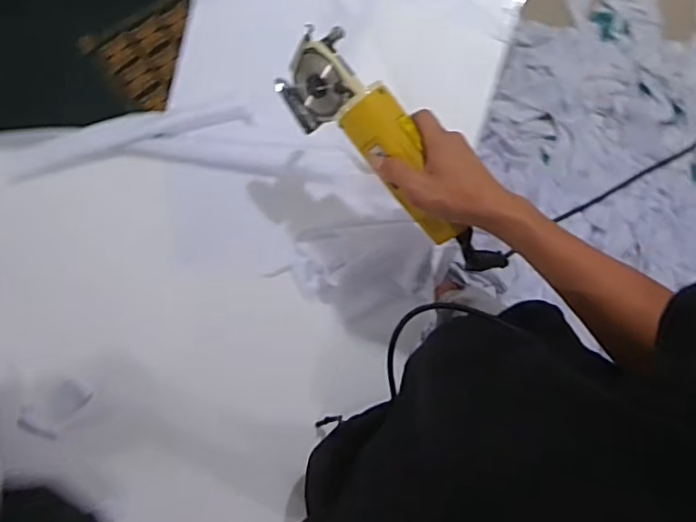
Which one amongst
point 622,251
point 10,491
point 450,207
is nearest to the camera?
point 450,207

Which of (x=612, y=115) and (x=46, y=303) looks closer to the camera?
(x=46, y=303)

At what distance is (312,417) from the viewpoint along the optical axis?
0.699 m

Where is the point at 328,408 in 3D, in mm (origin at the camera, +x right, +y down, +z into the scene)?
(-24, 180, 704)

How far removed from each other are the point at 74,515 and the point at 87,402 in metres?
0.130

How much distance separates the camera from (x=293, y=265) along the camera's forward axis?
0.714 metres

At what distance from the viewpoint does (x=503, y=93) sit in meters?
1.520

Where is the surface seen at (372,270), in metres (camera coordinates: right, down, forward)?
(0.030, 0.011, 0.684)

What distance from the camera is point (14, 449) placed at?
2.344 feet

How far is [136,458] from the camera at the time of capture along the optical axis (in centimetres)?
71.3

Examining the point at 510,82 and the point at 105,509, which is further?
the point at 510,82

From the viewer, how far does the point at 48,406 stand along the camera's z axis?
0.712 meters

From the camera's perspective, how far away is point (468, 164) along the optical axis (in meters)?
0.544

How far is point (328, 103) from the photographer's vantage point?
1.923ft

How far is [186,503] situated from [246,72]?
0.547 metres

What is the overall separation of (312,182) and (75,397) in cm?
39.7

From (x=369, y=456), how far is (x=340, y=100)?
0.343m

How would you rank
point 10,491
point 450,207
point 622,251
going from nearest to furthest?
point 450,207
point 10,491
point 622,251

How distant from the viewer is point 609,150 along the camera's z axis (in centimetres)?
147.4

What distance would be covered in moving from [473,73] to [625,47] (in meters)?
1.021

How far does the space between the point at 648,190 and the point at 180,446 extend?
49.34 inches

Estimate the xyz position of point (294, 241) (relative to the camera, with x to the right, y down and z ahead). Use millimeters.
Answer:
(-66, -24, 717)

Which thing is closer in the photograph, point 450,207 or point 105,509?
point 450,207
